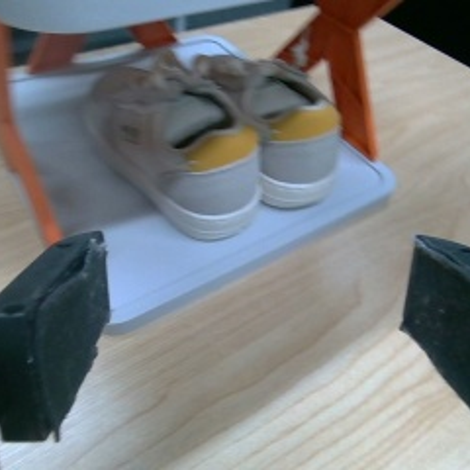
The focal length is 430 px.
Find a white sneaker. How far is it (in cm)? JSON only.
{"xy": [173, 134], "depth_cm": 23.8}
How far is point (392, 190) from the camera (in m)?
0.31
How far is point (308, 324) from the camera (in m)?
0.24
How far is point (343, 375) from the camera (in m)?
0.22
